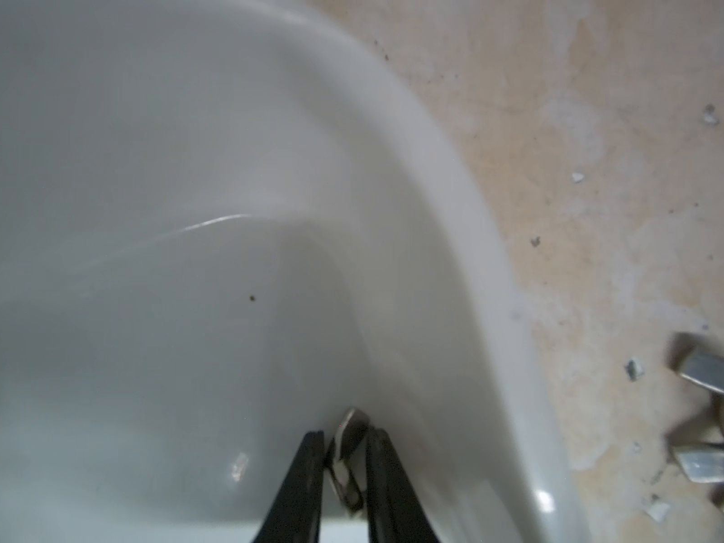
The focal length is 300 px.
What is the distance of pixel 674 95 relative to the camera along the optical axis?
3.92 inches

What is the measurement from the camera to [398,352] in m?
0.10

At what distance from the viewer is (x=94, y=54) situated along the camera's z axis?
92 millimetres

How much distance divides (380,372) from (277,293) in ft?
0.13

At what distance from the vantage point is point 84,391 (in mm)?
93

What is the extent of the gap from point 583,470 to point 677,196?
8.8cm

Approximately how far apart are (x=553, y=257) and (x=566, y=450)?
0.06 metres

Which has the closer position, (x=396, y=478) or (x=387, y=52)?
(x=396, y=478)

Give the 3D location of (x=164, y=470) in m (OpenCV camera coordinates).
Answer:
(-0.062, 0.059, 0.094)

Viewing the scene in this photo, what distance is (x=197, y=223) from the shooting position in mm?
93

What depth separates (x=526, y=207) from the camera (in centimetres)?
9.9

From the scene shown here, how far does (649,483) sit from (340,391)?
0.347 feet

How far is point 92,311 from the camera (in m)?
0.09

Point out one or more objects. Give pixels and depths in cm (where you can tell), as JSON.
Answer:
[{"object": "storage box", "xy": [470, 263]}, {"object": "wing nut", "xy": [348, 453], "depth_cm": 9.4}]

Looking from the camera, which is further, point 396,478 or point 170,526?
point 170,526

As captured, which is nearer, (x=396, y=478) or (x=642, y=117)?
(x=396, y=478)

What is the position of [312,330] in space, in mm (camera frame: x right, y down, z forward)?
(-16, 17, 95)

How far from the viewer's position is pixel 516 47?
0.320 feet
